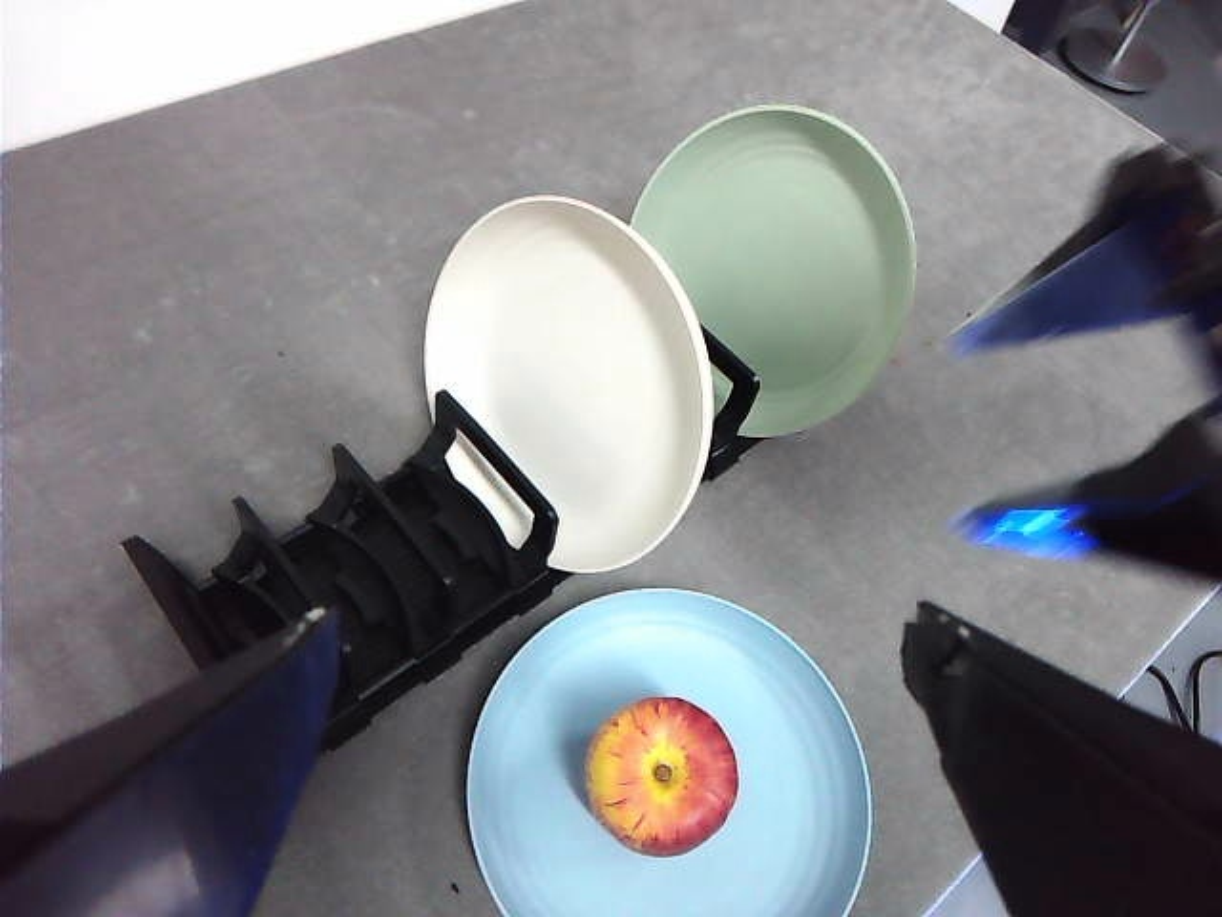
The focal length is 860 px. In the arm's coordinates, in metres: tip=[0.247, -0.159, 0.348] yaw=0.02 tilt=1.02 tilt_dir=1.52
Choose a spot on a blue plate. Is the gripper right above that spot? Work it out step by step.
Blue plate: at (787, 854)
Spot straight below the gripper: below the image
Error right in the image ≈ 0.112 m
Error up in the image ≈ 0.048 m
Image right, in the arm's axes = (cos(yaw), sin(yaw)) = (cos(0.02), sin(0.02)) = (1.000, 0.020)
Image up, in the arm's axes = (-sin(yaw), cos(yaw)) = (-0.020, 1.000)
Move = error right · image right + error up · image up = 0.112 · (1.000, 0.020) + 0.048 · (-0.020, 1.000) = (0.111, 0.050) m
Goal = tip + move = (0.247, -0.159) + (0.111, 0.050) = (0.358, -0.109) m
Length of the move = √(0.111² + 0.050²) = 0.122 m
Lined up (within 0.02 m)? 0.122 ≥ 0.02, so no
